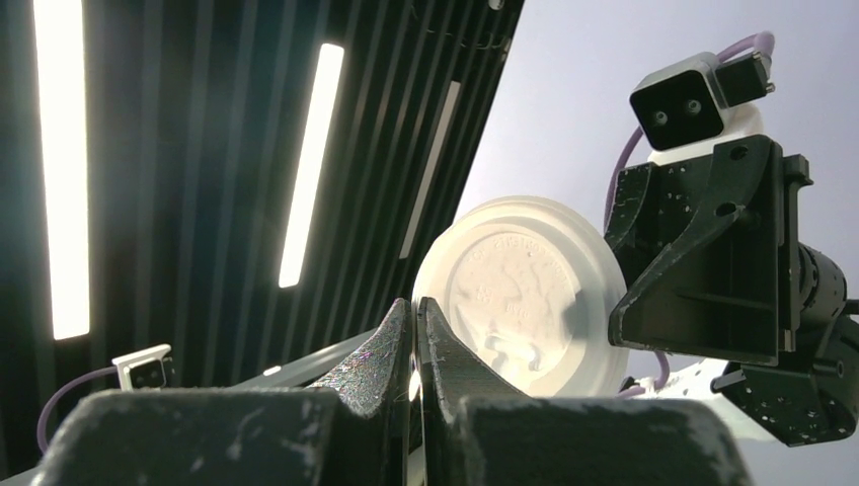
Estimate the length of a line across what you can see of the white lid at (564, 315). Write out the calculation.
True size ≈ 8.5 cm
Edge pixels: (455, 223), (625, 367)
Size in the image = √((625 − 455)² + (367 − 223)²) = 223 px
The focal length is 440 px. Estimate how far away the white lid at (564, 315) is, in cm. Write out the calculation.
Depth = focal length × true size / size in the image = 440 × 8.5 / 223 = 16.8 cm
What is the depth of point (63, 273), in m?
1.276
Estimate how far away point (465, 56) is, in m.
2.718
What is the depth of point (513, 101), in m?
0.872
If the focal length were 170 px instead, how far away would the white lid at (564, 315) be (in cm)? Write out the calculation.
Depth = focal length × true size / size in the image = 170 × 8.5 / 223 = 6.5 cm
